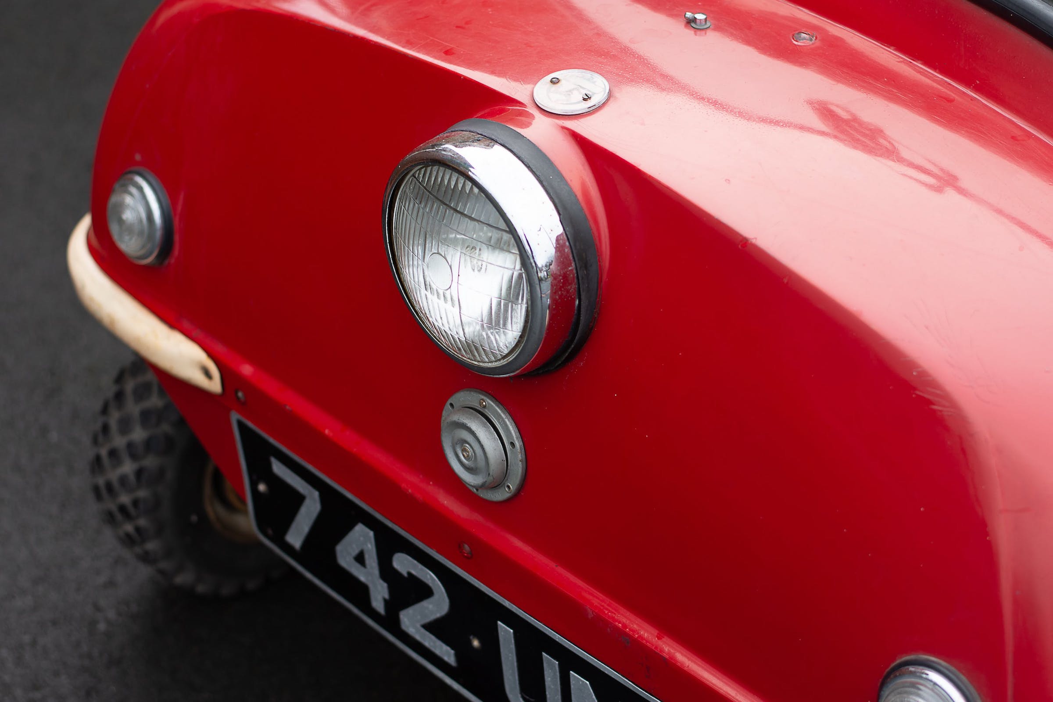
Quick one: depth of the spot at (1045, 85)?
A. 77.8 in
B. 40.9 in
B
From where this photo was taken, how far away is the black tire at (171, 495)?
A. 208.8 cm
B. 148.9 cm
B
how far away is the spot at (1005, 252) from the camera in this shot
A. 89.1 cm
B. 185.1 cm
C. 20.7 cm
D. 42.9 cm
A
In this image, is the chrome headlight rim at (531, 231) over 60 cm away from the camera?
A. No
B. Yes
B
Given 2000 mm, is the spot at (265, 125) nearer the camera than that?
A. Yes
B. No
A
